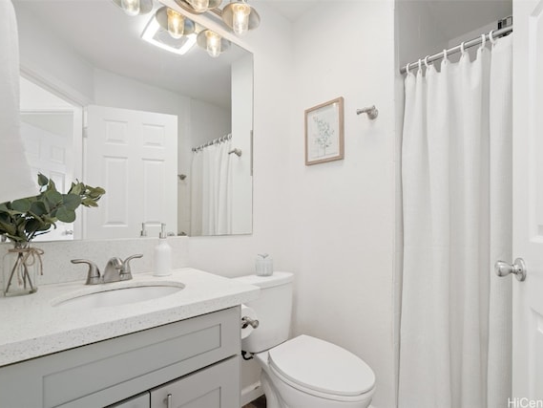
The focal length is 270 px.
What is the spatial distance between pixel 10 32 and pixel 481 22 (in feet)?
7.82

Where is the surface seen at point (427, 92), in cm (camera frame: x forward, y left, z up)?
(127, -75, 53)

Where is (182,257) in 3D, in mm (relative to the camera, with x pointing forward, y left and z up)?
(1283, 413, -250)

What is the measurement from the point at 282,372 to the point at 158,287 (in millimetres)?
610

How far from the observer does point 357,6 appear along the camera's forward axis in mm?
1515

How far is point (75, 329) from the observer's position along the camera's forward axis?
593mm

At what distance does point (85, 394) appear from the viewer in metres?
0.61

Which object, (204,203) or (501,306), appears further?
(204,203)

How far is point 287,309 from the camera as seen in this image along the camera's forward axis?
4.86ft

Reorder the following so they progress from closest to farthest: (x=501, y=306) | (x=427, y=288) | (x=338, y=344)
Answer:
(x=501, y=306), (x=427, y=288), (x=338, y=344)

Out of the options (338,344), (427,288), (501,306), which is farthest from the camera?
(338,344)

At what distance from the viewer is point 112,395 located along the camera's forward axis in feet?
2.10

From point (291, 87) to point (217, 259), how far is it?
1263 millimetres

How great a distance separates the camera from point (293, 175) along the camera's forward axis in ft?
6.10

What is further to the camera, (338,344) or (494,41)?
(338,344)

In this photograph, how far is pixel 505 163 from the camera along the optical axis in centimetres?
104

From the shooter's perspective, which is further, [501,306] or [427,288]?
[427,288]

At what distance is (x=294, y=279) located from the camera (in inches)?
71.4

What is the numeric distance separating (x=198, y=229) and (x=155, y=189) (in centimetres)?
29

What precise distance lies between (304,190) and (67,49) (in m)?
1.33

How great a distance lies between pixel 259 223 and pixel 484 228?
1125 millimetres

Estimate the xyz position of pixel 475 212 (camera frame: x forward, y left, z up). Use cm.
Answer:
(112, -87, -4)

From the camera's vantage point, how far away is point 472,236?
1.12 m
